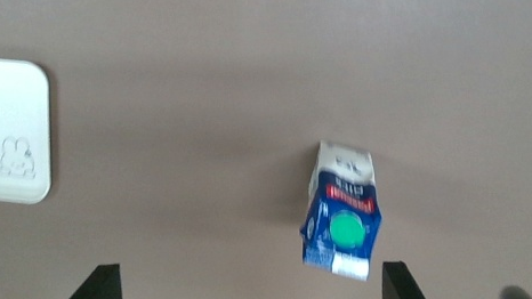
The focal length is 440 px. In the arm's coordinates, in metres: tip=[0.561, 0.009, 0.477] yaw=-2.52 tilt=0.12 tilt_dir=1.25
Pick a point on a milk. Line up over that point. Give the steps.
Milk: pixel (344, 221)
Where the gripper would land: (302, 89)
Error right in the image: about 0.052 m
Error up in the image: about -0.110 m
Image right, in the arm's axes = (cos(yaw), sin(yaw)) = (cos(-2.52), sin(-2.52)) = (-0.813, -0.582)
Image up, in the arm's axes = (-sin(yaw), cos(yaw)) = (0.582, -0.813)
Move = error right * image right + error up * image up = 0.052 * (-0.813, -0.582) + (-0.110) * (0.582, -0.813) = (-0.106, 0.059) m
New position = tip + move = (0.561, 0.009) + (-0.106, 0.059) = (0.455, 0.068) m
Length of the move = sqrt((-0.106)^2 + 0.059^2) = 0.121 m
Lined up before moving (within 0.02 m)? 0.121 >= 0.02, so no
